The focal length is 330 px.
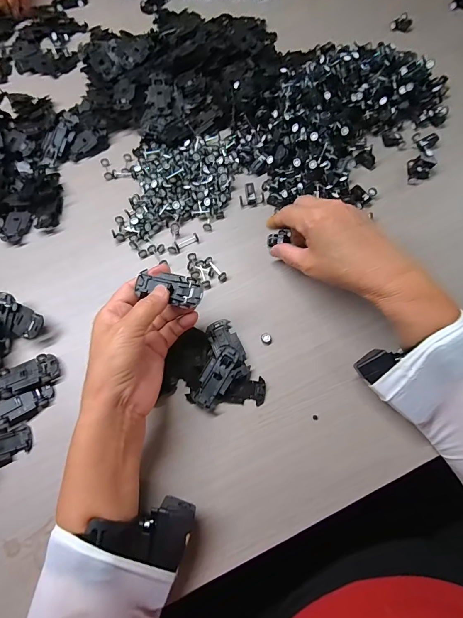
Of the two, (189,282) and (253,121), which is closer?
(189,282)

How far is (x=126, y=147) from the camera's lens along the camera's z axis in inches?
18.41

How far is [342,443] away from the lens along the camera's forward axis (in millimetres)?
319

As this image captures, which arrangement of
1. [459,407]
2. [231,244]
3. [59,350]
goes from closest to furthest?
1. [459,407]
2. [59,350]
3. [231,244]

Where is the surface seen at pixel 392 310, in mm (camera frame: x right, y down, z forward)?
(140, 2, 294)

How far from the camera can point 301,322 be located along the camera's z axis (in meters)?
0.36

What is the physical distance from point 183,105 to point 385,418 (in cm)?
48.8

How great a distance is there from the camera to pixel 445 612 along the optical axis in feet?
0.95

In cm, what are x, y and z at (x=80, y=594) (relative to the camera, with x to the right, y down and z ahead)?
(-10.2, 19.3, 21.7)

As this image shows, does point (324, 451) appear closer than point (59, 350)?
Yes

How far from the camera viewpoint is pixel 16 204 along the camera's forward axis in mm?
415

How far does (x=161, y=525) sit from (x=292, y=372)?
0.18 m

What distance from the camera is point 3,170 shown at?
0.41m

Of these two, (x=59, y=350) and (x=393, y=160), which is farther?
(x=393, y=160)

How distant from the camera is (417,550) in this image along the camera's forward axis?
0.39 m

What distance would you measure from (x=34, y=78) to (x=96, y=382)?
22.01 inches

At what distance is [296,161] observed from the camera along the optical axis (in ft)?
1.36

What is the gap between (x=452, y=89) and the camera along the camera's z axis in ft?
1.60

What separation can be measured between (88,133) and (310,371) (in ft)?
1.43

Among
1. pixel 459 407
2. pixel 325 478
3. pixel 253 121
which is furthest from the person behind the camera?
pixel 253 121

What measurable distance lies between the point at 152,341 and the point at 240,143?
30.2 cm

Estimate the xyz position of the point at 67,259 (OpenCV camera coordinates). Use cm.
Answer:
(-20.5, -6.1, 40.6)

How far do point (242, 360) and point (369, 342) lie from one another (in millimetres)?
129
